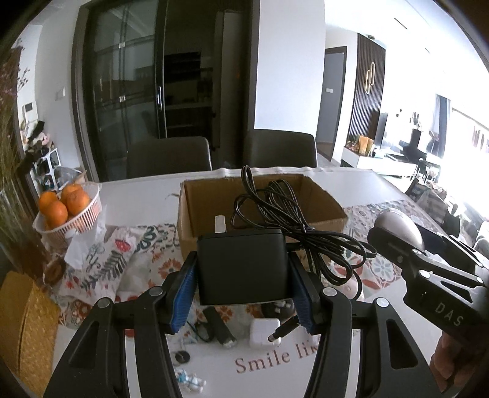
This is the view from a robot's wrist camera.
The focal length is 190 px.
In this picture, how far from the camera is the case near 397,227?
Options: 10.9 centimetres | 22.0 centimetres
10.9 centimetres

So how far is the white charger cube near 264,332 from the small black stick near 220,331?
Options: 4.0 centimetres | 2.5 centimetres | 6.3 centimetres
6.3 centimetres

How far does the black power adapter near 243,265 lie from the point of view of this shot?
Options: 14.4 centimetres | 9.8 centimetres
9.8 centimetres

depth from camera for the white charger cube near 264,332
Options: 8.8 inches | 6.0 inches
8.8 inches

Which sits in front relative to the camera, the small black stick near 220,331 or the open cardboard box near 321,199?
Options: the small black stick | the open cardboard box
the small black stick

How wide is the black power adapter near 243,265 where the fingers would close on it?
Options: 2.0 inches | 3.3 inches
2.0 inches

